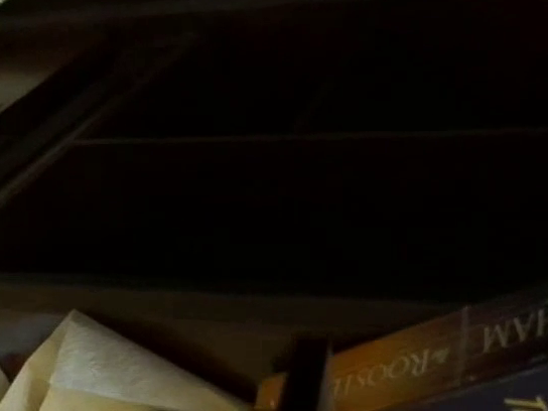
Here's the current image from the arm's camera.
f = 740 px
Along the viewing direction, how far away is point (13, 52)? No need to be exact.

51 cm.

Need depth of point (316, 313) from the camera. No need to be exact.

21 cm.

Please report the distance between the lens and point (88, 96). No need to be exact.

42 cm.

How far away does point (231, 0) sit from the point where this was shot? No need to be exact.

45 cm.

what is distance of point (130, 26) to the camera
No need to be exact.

48 cm.

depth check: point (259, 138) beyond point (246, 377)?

Yes.

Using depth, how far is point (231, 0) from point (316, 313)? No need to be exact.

29 cm.

